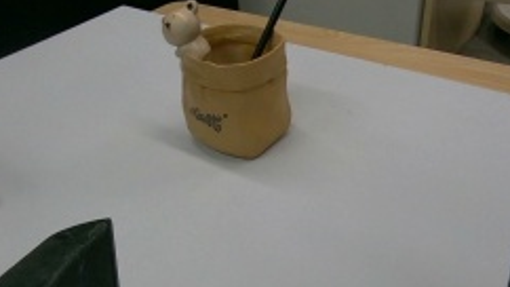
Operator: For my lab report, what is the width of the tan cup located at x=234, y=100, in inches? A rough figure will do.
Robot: around 3 inches
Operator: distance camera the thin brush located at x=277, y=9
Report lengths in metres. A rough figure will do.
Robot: around 0.33 metres
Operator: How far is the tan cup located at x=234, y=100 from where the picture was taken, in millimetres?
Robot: around 315 millimetres
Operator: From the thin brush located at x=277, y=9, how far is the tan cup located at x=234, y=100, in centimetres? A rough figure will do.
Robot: around 8 centimetres
